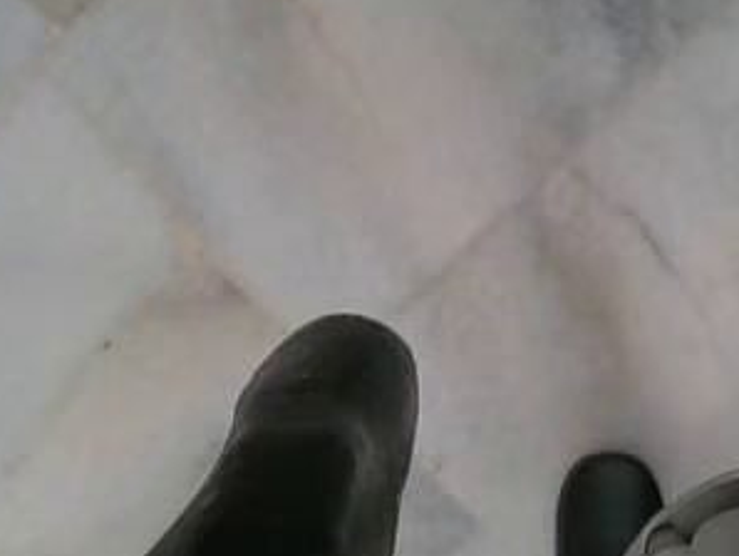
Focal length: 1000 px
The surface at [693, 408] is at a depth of 0.601 m.
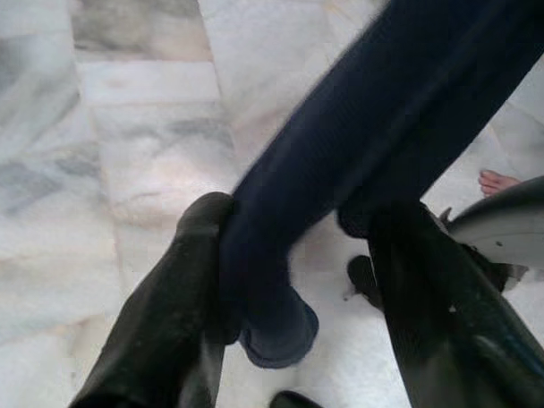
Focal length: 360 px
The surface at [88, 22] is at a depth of 0.870 m.
